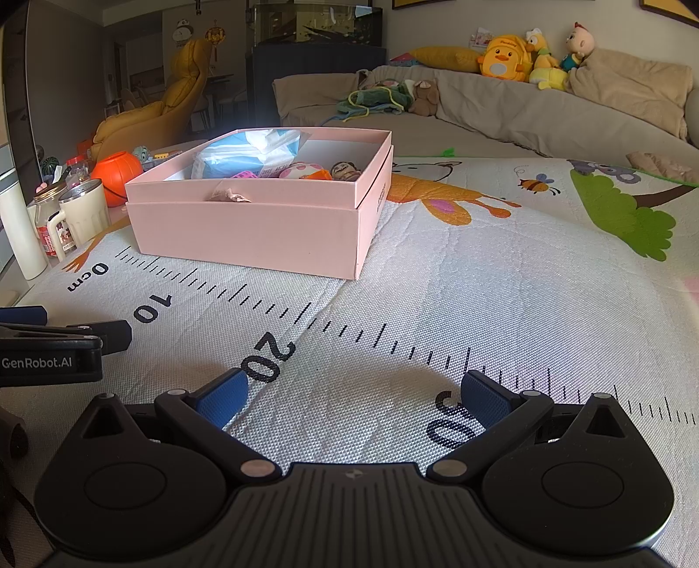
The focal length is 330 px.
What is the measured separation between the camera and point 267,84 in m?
1.766

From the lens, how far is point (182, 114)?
1.592 metres

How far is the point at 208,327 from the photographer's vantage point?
18.2 centimetres

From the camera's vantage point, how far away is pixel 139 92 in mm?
2901

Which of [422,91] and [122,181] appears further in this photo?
[422,91]

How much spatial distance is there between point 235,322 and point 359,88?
208.4 centimetres

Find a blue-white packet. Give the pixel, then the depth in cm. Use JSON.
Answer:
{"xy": [249, 151], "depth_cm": 27.2}

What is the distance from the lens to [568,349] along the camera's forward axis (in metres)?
0.168

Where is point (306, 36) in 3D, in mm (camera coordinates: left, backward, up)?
(346, -1777, 1877)

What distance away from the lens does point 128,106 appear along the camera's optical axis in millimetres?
2637

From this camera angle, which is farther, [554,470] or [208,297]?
[208,297]

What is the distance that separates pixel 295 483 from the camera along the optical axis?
50mm

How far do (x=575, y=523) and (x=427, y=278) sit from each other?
194mm

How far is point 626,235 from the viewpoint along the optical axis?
32.2 centimetres

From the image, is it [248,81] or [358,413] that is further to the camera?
[248,81]

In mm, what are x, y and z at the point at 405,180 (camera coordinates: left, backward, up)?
(-65, -395, 147)

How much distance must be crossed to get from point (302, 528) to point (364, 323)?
0.492 ft

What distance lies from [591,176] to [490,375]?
0.533 meters

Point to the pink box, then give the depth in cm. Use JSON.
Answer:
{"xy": [254, 236], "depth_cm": 20.8}
